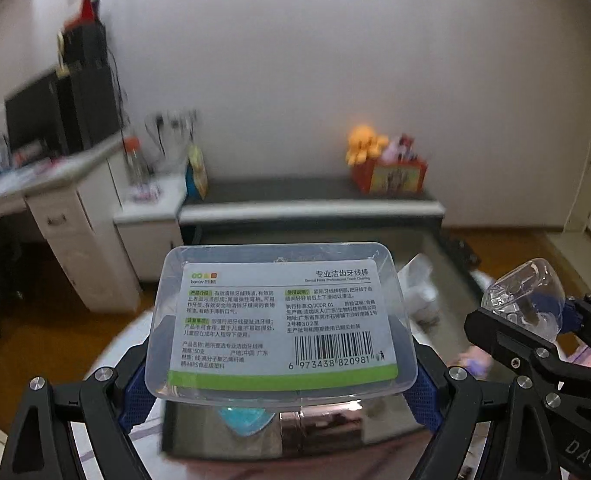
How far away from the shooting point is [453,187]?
4.635ft

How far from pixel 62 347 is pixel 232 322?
136.6cm

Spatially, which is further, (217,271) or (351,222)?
(351,222)

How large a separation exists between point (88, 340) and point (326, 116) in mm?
1507

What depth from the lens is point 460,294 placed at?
0.760 ft

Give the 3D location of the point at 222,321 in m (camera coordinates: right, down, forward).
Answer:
(-0.021, 0.024, 0.074)

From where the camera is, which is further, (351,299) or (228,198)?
(228,198)

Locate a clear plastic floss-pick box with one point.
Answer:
(278,321)

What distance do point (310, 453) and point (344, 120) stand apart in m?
1.255

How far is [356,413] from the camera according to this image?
134 mm

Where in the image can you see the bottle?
[526,293]

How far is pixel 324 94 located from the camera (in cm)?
106.7

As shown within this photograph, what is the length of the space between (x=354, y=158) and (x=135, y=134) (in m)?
1.034

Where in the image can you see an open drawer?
[258,436]

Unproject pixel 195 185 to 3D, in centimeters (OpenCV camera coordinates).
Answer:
(-42.4, -23.5, 106.1)

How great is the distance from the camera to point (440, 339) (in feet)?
0.729

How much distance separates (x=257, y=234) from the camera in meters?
0.289

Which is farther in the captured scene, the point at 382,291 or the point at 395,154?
the point at 395,154

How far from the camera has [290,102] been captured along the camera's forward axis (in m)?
1.074

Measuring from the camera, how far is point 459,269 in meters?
0.238
